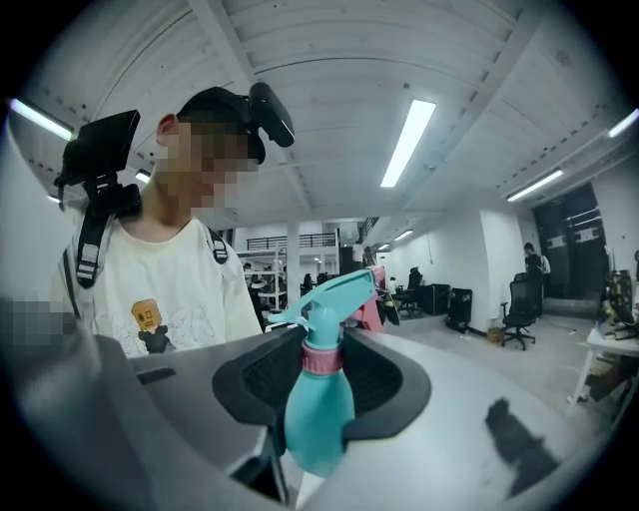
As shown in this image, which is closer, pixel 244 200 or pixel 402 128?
pixel 402 128

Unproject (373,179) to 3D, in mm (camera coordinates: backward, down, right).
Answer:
(-2328, -1292, 849)

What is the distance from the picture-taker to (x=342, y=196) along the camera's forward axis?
2923 millimetres

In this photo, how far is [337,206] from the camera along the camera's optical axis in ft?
11.063

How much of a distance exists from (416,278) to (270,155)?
13.998 feet

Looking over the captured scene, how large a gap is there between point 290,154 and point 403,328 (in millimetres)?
3811

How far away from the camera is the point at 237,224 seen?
12.489 feet

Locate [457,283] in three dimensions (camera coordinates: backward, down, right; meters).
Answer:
(-2.678, 0.633, 2.978)

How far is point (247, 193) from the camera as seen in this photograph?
8.300 ft

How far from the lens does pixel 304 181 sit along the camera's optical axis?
2.393 m

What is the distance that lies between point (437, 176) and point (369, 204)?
1.521 metres

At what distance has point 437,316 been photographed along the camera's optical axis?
9.202ft

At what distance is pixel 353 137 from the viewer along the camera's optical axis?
149.9 centimetres

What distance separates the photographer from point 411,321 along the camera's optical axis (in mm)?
2865

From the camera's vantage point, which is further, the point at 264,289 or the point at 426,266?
the point at 426,266

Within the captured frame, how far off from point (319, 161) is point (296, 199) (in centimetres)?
139.2

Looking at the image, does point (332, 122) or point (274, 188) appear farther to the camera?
point (274, 188)
